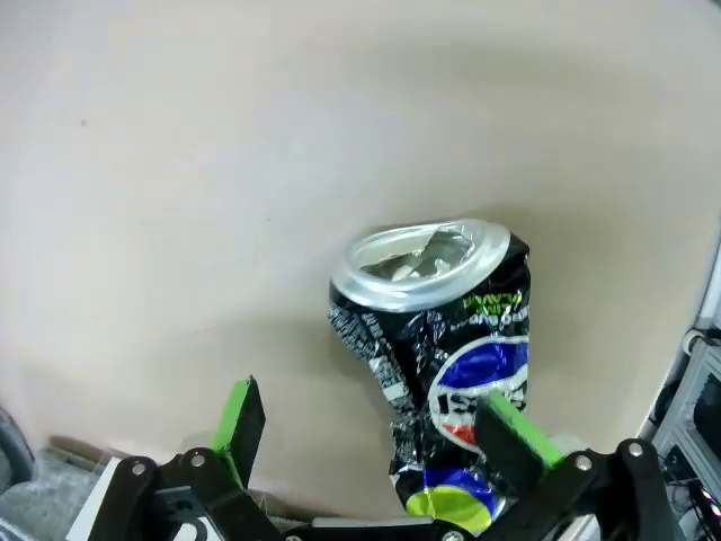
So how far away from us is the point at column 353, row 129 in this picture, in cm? approx. 14.9cm
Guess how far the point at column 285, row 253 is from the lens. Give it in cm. approx. 16.9cm
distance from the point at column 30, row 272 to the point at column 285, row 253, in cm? approx. 17.2cm
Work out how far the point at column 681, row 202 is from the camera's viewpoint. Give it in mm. approx. 139mm
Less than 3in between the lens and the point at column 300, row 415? no
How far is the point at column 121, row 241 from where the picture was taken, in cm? approx. 17.6cm
